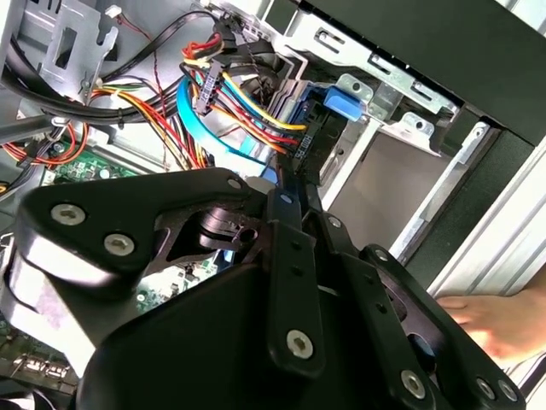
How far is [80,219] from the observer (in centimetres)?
7.1

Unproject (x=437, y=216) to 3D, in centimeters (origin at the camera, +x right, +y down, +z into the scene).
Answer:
(8.0, 0.6, 16.2)

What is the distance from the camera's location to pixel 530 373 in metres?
0.46

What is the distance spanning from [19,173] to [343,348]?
33.9 cm

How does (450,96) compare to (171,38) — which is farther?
(171,38)

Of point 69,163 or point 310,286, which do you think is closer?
point 310,286

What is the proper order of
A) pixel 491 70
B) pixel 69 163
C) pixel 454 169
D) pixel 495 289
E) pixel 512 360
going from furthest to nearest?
pixel 495 289
pixel 512 360
pixel 69 163
pixel 454 169
pixel 491 70

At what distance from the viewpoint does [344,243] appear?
4.53 inches

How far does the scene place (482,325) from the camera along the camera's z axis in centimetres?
36.1

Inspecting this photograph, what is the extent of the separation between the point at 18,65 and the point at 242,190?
156mm

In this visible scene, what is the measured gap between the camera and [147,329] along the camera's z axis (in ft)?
0.20

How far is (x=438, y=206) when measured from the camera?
0.16 m

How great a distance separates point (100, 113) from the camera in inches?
9.28

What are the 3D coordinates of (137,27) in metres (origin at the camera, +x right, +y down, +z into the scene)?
(-0.110, -0.145, 0.276)

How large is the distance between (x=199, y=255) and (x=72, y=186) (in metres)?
0.05

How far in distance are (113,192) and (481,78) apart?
14.7 cm

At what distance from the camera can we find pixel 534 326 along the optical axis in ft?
1.17

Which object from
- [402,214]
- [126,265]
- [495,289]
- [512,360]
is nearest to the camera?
[126,265]

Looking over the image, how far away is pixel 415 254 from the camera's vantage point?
0.17 m

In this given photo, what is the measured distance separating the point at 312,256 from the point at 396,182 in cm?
15.6

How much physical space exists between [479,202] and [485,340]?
0.27 metres

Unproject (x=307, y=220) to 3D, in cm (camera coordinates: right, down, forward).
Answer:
(1.4, 0.7, 13.1)
